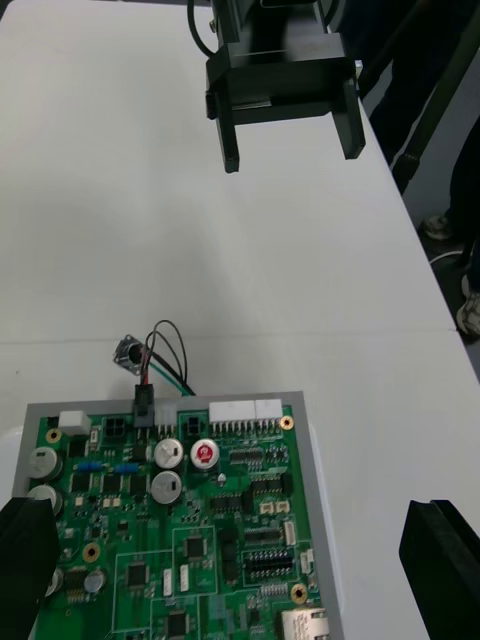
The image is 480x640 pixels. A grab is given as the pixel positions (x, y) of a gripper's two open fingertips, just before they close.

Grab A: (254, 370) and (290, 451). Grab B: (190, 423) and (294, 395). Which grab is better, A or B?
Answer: A

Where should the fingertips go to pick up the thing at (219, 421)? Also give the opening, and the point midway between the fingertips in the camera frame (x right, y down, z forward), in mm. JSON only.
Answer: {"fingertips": [[250, 383], [273, 440]], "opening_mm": 42, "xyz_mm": [19, 63, 273]}

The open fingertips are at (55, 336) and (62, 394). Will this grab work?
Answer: No

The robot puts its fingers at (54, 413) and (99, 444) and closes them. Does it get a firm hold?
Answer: Yes

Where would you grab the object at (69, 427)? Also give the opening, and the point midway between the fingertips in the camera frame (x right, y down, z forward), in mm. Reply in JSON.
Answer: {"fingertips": [[76, 451], [81, 402]], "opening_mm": 32, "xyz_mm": [-102, 69, 256]}

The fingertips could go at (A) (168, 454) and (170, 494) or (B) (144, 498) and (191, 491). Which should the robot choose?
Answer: B

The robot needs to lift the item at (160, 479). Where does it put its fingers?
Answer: [[168, 426], [171, 526]]

